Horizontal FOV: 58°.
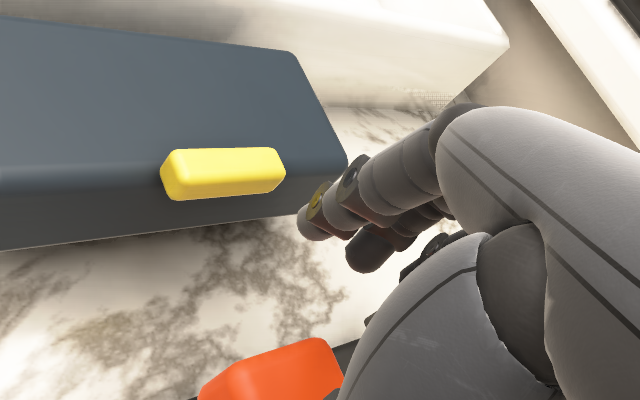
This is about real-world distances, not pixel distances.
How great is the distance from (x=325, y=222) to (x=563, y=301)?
4.94 inches

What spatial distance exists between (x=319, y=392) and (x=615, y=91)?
0.347m

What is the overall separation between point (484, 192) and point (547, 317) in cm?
3.0

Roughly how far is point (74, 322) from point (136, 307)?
2.9 cm

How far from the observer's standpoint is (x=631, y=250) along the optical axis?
2.68 inches

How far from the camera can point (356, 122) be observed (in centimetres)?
45.7

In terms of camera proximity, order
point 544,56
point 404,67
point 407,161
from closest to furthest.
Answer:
point 407,161, point 404,67, point 544,56

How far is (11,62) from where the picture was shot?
8.09 inches

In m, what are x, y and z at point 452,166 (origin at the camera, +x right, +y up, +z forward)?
(0.026, 0.007, 0.115)

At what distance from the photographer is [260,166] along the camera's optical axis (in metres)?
0.229

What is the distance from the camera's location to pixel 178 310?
0.281 m

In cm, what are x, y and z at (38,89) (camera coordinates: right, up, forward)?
(-10.0, 3.9, 20.6)

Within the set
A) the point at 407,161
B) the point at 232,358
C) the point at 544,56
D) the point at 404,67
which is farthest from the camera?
the point at 544,56

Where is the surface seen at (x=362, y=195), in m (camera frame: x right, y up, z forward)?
(0.012, 0.001, 0.168)

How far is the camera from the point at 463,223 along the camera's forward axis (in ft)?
0.376

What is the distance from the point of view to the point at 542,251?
0.083 metres

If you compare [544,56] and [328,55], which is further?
[544,56]

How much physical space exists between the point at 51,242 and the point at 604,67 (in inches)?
15.67

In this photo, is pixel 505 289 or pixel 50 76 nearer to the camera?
pixel 505 289

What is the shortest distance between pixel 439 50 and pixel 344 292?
209mm

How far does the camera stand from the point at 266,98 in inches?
10.90

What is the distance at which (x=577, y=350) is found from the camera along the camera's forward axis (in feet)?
0.227

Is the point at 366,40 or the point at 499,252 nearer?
the point at 499,252
